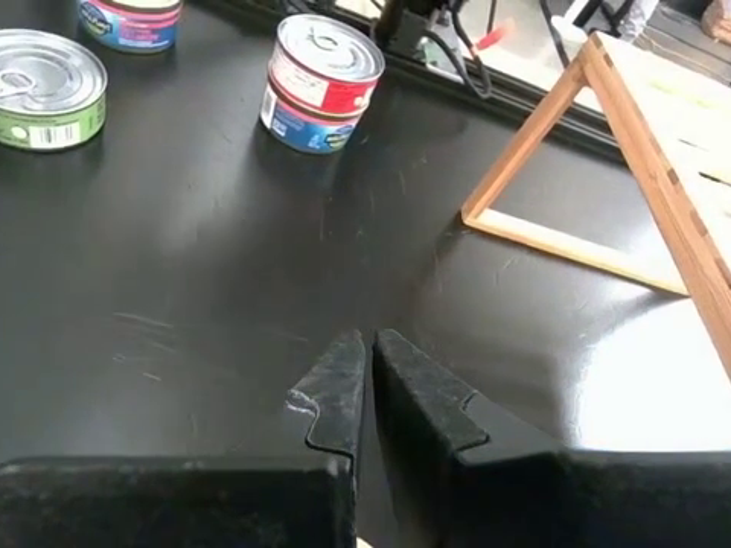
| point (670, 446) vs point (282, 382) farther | Point (670, 446) |
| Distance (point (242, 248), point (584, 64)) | 249 millimetres |
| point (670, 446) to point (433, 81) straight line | 412 millimetres |
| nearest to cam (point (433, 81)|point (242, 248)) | Point (242, 248) |
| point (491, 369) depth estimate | 347 millimetres |
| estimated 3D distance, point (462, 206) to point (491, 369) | 154 millimetres |
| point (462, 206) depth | 437 millimetres |
